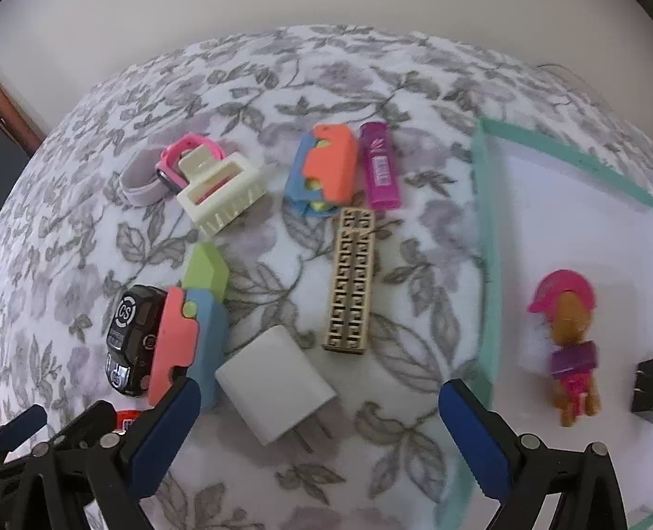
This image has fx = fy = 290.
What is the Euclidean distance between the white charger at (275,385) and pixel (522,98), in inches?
14.1 in
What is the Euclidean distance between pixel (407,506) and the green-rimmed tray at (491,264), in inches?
5.2 in
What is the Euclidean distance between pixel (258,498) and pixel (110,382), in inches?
4.6 in
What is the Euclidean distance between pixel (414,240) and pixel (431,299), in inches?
1.5 in
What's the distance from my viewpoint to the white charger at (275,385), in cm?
11.6 cm
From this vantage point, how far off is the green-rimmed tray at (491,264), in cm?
13.1 cm
